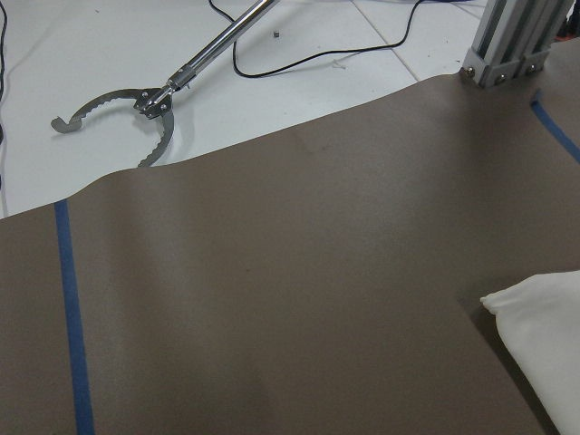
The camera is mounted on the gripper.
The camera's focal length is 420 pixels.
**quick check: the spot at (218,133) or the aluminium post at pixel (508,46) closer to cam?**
the aluminium post at pixel (508,46)

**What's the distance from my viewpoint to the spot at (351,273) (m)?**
roughly 0.292 metres

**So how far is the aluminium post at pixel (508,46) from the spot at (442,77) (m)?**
roughly 0.059 metres

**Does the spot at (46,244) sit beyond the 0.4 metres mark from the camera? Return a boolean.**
false

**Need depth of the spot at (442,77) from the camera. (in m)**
roughly 0.387 metres

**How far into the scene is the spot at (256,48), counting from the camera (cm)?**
roughly 59.2 centimetres

